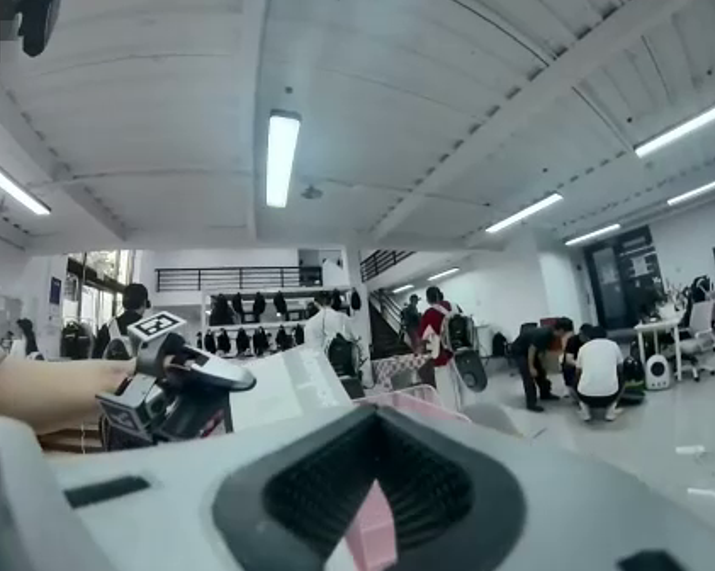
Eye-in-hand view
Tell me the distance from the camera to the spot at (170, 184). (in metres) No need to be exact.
around 2.3 meters
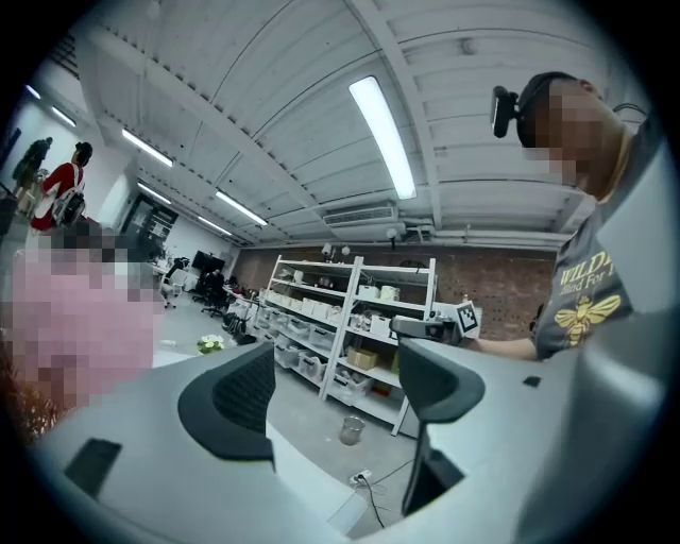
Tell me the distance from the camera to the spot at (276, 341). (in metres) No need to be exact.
around 2.3 meters
